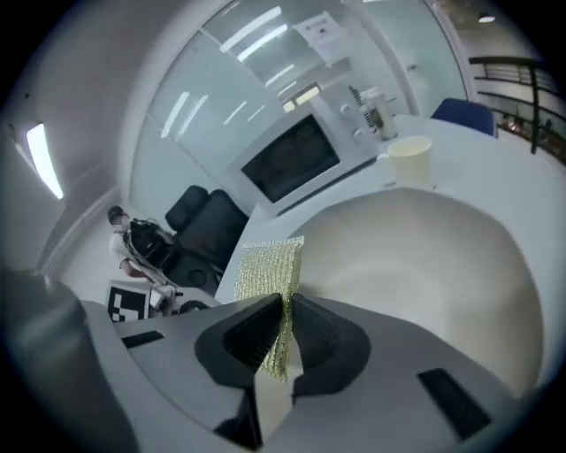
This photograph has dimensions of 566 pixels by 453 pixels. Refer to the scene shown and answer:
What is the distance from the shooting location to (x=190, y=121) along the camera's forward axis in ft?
3.369

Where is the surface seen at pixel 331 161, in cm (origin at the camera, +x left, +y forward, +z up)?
(-13.4, 36.7, 19.7)

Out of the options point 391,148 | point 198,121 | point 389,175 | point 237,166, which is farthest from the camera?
point 198,121

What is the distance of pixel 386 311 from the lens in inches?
5.10

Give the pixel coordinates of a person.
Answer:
(118, 245)

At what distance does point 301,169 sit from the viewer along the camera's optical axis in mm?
394

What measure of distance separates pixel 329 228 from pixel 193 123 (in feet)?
5.759

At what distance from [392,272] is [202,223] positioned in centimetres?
102.3

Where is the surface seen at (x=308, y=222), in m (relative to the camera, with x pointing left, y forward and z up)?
(-0.035, 0.215, 0.007)

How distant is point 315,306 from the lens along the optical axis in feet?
0.264

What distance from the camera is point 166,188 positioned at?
5.418ft

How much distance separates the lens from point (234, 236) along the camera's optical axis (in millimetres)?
953

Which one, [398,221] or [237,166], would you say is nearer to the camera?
[398,221]

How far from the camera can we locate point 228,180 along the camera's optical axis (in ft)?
4.948

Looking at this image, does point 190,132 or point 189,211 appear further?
point 190,132

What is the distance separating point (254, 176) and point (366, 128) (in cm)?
37.1

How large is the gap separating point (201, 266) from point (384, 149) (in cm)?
116.9

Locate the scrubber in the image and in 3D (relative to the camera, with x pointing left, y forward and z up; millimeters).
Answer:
[271,264], at (14, 114, -33)

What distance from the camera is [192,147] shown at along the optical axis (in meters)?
1.229
